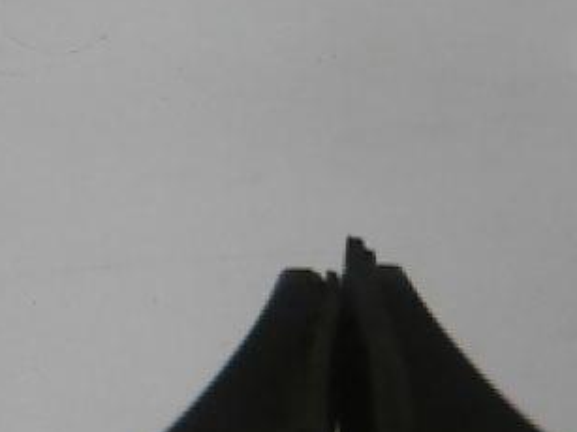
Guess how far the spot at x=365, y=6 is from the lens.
~39.1cm

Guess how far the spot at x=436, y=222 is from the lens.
~34.4cm

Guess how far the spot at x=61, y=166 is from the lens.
~34.9cm

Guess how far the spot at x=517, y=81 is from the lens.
~37.6cm

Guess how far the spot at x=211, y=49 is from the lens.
~37.7cm

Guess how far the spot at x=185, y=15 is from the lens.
~38.4cm

